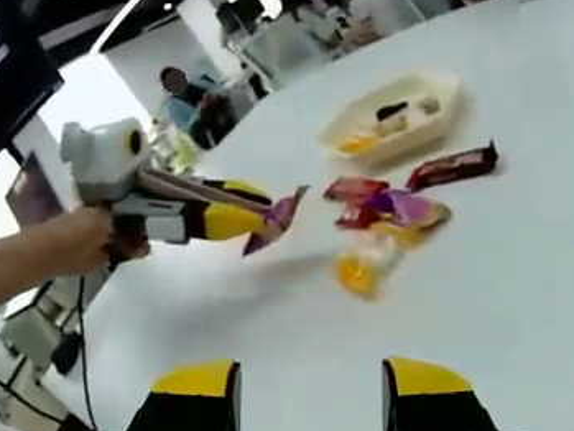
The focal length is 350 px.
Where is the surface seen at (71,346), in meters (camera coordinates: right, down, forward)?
(-0.376, 0.228, 0.490)

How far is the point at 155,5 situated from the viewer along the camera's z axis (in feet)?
15.172

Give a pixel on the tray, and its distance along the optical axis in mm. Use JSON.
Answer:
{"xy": [441, 119], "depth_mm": 338}

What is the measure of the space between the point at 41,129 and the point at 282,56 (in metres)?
3.646

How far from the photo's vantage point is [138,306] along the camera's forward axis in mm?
483

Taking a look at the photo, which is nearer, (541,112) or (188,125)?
(541,112)

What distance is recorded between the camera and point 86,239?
0.930 ft

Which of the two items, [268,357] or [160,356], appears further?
[160,356]

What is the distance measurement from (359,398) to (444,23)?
944mm

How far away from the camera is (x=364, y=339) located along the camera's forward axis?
227mm

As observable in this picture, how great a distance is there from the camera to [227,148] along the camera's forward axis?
3.063 ft

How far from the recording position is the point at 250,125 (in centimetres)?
100.5

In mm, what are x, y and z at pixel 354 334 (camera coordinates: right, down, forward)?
(47, 85, 235)

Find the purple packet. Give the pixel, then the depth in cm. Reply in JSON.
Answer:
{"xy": [277, 216], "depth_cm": 29.4}

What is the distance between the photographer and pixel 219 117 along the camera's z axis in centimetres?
262.1

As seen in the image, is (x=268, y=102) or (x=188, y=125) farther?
(x=188, y=125)

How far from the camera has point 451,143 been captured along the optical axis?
34.1 cm

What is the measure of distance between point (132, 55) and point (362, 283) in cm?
561.7

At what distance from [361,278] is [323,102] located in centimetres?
58.4
